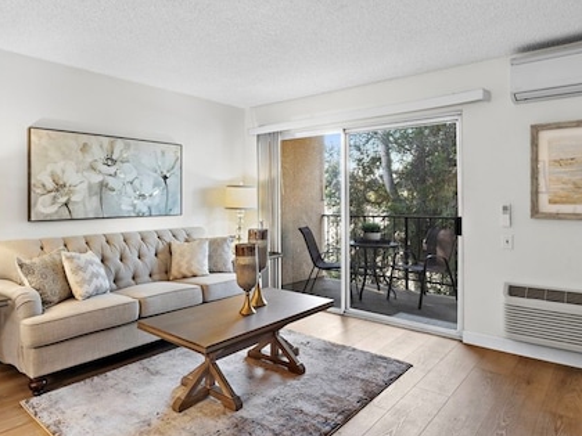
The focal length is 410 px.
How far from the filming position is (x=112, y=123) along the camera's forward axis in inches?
153

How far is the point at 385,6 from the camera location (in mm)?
2497

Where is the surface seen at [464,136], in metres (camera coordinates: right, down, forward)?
(1.52, -0.72, 3.66)

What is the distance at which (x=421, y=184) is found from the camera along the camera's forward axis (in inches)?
161

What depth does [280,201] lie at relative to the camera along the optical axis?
16.9 ft

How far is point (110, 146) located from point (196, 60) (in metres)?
1.20

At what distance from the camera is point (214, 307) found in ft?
9.36

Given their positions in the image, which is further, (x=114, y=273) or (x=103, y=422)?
(x=114, y=273)

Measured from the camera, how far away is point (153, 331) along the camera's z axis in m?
2.40

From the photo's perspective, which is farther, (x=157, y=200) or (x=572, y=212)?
(x=157, y=200)

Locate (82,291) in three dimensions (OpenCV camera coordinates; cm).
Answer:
(-156, 54, 299)

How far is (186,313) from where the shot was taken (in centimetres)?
271

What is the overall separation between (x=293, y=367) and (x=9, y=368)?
83.0 inches

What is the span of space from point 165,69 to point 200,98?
105 cm

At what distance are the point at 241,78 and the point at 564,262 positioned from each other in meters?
3.17

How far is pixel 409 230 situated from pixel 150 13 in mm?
3093

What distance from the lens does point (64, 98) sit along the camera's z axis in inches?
138

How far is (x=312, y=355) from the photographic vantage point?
129 inches

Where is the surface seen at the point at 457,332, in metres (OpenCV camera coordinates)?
(1.49, 1.02, 3.79)

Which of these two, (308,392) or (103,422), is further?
(308,392)

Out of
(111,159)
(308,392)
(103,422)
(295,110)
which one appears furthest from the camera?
(295,110)

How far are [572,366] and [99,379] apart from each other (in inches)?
135

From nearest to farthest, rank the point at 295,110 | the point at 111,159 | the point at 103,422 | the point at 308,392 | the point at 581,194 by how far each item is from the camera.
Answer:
the point at 103,422, the point at 308,392, the point at 581,194, the point at 111,159, the point at 295,110
